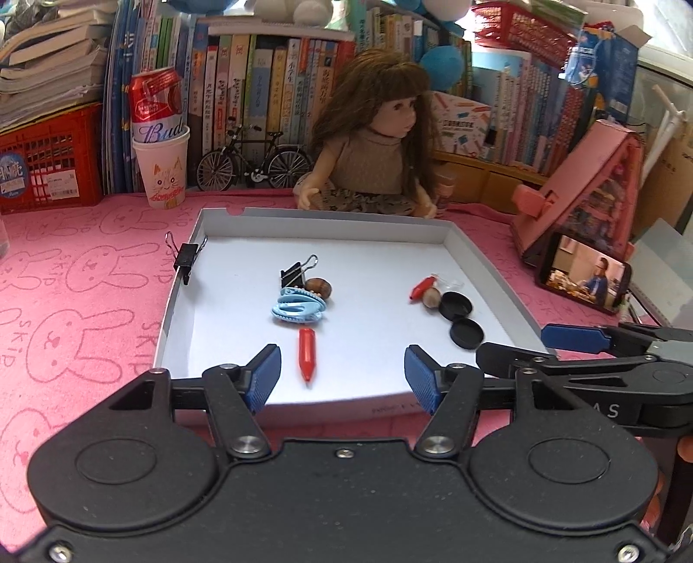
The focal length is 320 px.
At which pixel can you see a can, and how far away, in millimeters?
[155, 105], 285 millimeters

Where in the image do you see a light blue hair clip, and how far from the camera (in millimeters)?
(298, 306), 254 millimeters

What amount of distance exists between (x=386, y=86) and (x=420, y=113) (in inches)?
3.36

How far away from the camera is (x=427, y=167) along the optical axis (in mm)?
418

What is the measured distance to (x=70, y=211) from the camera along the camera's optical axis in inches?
13.34

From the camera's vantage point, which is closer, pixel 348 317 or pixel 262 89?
pixel 348 317

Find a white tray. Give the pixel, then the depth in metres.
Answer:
[486, 268], 0.330 metres

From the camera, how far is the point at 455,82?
433 mm

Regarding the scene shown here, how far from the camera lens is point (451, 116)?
453 millimetres

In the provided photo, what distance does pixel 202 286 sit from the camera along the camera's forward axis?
0.27 metres

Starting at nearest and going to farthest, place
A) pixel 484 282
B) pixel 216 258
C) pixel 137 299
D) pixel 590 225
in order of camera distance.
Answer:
1. pixel 137 299
2. pixel 216 258
3. pixel 484 282
4. pixel 590 225

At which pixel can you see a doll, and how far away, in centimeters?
(381, 147), 38.2 centimeters

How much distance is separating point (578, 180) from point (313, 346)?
0.40 metres

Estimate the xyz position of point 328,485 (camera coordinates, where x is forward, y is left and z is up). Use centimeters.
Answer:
(4.9, 0.3, -3.8)

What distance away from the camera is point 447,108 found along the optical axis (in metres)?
0.44

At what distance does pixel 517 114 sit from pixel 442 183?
23.5 cm

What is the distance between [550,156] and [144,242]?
752 mm

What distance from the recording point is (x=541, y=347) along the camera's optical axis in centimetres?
24.4

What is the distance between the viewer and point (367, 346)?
0.25 metres

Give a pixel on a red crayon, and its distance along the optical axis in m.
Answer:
(306, 353), 0.221 m

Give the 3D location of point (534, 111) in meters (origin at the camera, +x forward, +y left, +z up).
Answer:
(0.495, -0.372, 0.317)

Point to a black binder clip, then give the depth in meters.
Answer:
(295, 272), 0.286 meters

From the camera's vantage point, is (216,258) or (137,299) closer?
(137,299)
